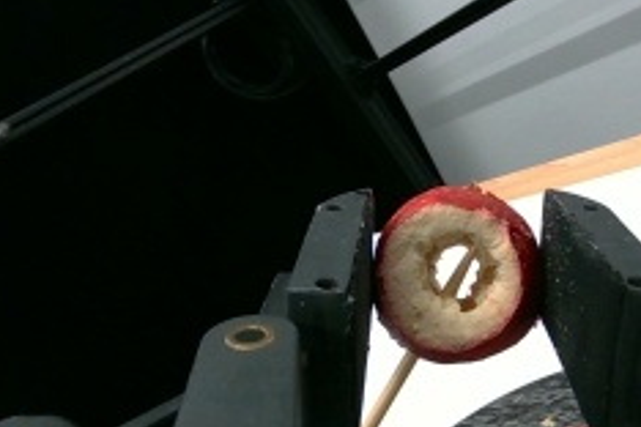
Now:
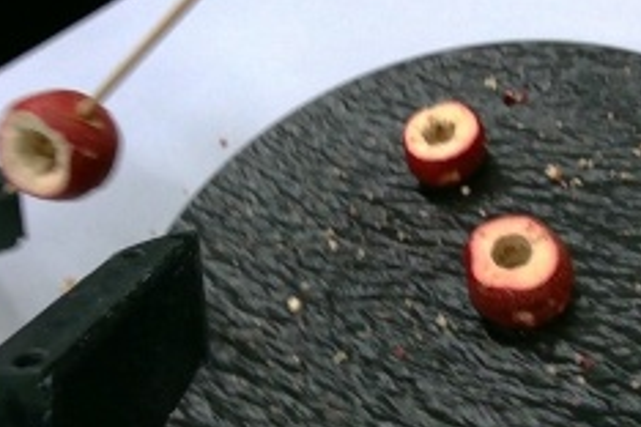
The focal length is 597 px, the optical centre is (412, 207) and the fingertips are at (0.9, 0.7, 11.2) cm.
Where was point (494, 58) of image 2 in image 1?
[543, 393]
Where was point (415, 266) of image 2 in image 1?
out of view
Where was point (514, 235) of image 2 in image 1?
out of view
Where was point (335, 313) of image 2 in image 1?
out of view
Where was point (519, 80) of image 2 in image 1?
[574, 412]
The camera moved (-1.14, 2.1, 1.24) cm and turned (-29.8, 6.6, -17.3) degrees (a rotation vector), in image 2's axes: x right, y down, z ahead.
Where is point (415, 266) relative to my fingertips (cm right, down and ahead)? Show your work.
Match in image 1: out of view, so can't triangulate
Depth by eye: about 19.1 cm
Right of the camera = (x - centre x) * depth / focal length = (415 - 412) * 19.1 / 597 = 0.1 cm
Down from the camera = (y - centre y) * depth / focal length = (266 - 207) * 19.1 / 597 = 1.9 cm
Offset = (right, down, depth) - fingertips = (0.1, 1.9, 19.1) - (0.9, 0.7, 11.2) = (-0.8, 1.2, 7.9) cm
Is that point where the fingertips would close? no
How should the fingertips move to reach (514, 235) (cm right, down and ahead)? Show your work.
Match in image 1: out of view, so can't triangulate
Depth by eye: about 16.3 cm
Right of the camera = (x - centre x) * depth / focal length = (514 - 412) * 16.3 / 597 = 2.8 cm
Down from the camera = (y - centre y) * depth / focal length = (235 - 207) * 16.3 / 597 = 0.8 cm
Offset = (right, down, depth) - fingertips = (2.8, 0.8, 16.3) - (0.9, 0.7, 11.2) = (1.9, 0.1, 5.1) cm
Is that point where the fingertips would close? no
